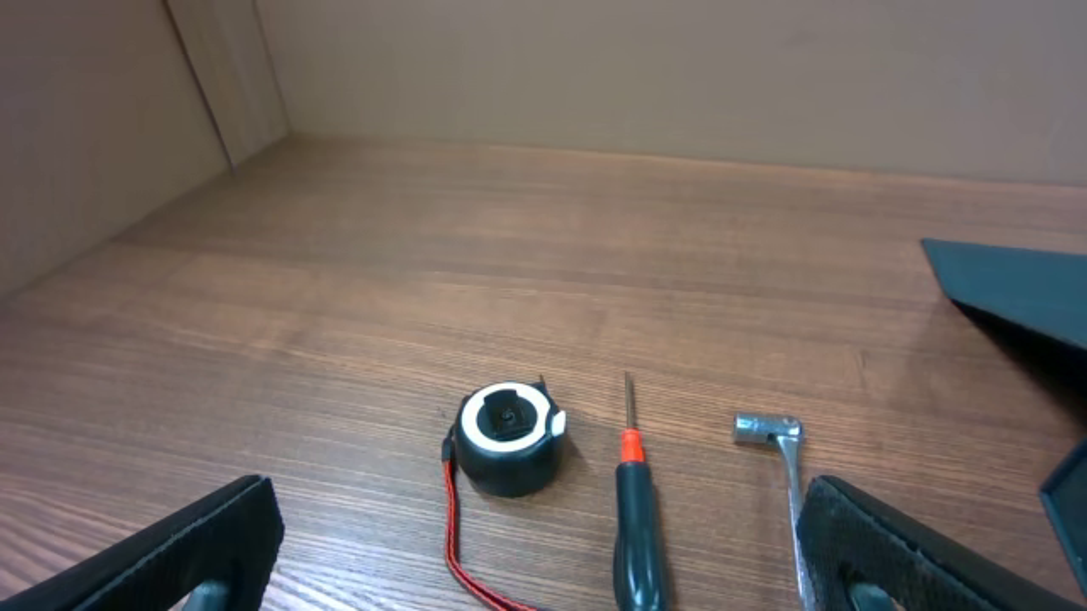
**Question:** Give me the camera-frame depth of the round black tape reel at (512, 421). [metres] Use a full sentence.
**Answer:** Measured from the camera, the round black tape reel at (512, 421) is 0.273 m away.

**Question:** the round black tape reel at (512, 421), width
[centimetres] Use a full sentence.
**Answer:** The estimated width of the round black tape reel at (512, 421) is 5.2 cm.

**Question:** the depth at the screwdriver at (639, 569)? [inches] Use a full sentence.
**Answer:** Seen from the camera, the screwdriver at (639, 569) lies at a depth of 8.8 in.

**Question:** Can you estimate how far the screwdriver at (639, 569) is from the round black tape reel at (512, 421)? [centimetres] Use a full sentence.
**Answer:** A straight line from the round black tape reel at (512, 421) to the screwdriver at (639, 569) would be 9.0 cm long.

